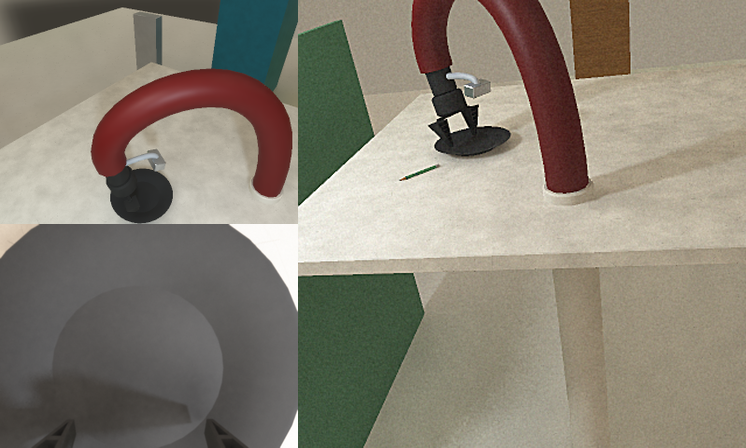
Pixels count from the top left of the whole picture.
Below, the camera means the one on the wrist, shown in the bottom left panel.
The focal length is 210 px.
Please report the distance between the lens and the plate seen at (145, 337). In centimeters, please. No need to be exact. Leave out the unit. 12
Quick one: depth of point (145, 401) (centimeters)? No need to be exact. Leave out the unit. 13
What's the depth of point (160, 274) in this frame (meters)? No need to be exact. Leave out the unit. 0.11
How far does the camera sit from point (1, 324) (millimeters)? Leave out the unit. 109
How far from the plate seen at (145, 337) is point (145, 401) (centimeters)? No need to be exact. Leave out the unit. 4
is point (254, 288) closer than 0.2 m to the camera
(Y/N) Y
